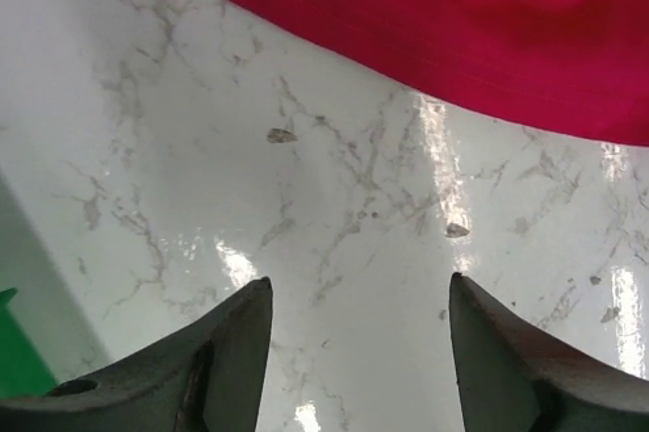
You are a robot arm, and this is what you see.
[request] How far ahead along the tool axis is the red cloth at column 618, row 25 from the TCP (inches)?
[reply] The red cloth at column 618, row 25 lies ahead of the gripper tips, along the gripper axis, by 4.1 inches.
[request] How far should the hand move laterally to line up with the red cloth at column 618, row 25 (inches)?
[reply] Measured left/right from the fingertips, the red cloth at column 618, row 25 sits 3.9 inches right.
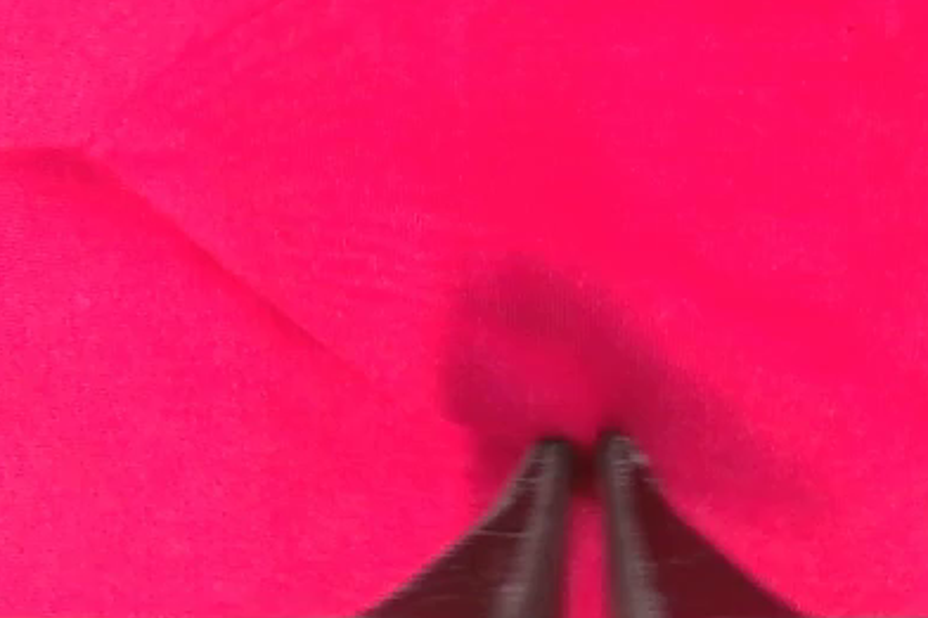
[request] How far ahead along the tool axis is the red cloth at column 851, row 131 from the TCP (inches)?
[reply] The red cloth at column 851, row 131 lies ahead of the gripper tips, along the gripper axis, by 1.6 inches.
[request] How far should the hand move laterally to line up with the red cloth at column 851, row 131 (inches)?
[reply] Measured left/right from the fingertips, the red cloth at column 851, row 131 sits 1.7 inches right.
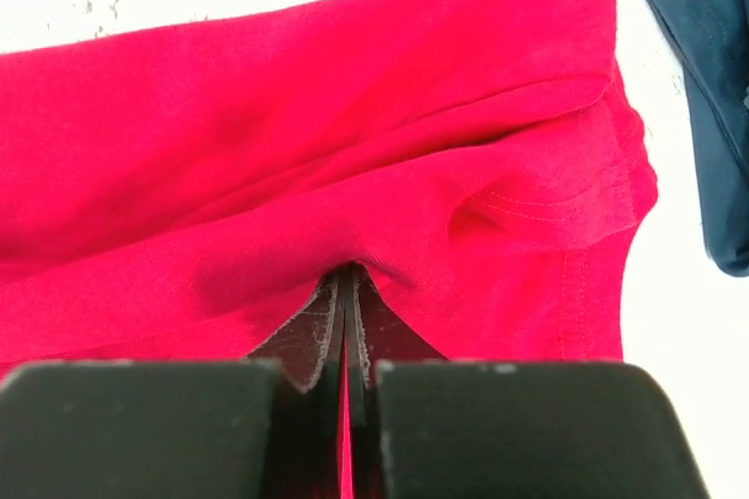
[request] How far ahead along the tool axis is the red cloth at column 166, row 181 from the TCP (inches)?
[reply] The red cloth at column 166, row 181 lies ahead of the gripper tips, along the gripper axis, by 0.8 inches.
[request] How far should the hand move laterally to line up with the red cloth at column 166, row 181 (inches)?
[reply] Measured left/right from the fingertips, the red cloth at column 166, row 181 sits 2.1 inches left.
